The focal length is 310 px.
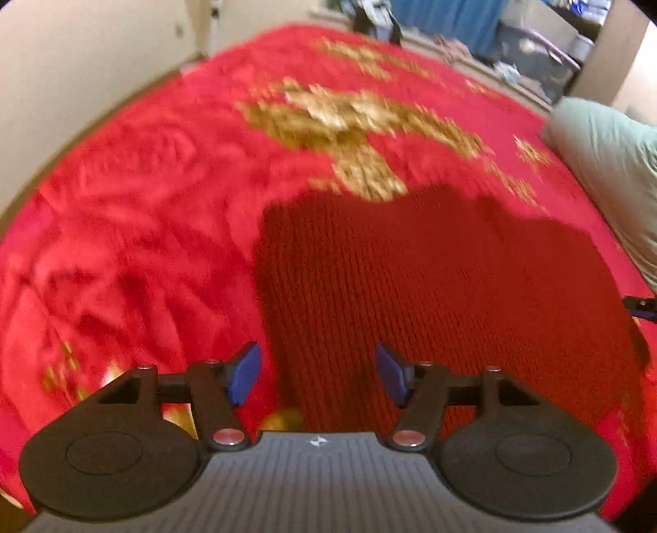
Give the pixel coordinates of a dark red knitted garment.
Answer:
(431, 279)

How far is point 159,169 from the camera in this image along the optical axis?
0.959 feet

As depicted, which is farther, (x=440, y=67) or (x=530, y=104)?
(x=530, y=104)

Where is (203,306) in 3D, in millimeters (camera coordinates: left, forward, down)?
(87, 215, 24)

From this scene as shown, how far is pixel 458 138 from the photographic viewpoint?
0.547m

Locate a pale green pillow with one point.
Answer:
(607, 163)

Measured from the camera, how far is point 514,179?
508mm

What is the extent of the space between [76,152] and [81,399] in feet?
1.133

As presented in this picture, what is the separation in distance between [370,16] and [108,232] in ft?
6.299

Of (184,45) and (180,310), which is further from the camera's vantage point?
(184,45)

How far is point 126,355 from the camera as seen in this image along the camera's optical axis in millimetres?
180

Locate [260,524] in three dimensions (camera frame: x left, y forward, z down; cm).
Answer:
(1.0, 3.6, 4.0)

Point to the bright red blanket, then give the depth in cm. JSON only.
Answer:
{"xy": [136, 229], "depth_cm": 23.9}

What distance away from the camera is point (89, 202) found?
0.246 meters

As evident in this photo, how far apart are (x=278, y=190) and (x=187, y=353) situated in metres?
0.192

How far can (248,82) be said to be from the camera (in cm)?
48.9

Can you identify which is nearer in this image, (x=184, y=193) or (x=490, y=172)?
(x=184, y=193)

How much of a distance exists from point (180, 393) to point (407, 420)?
6.8 centimetres

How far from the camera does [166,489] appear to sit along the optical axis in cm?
4.0

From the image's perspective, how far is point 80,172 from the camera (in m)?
0.273
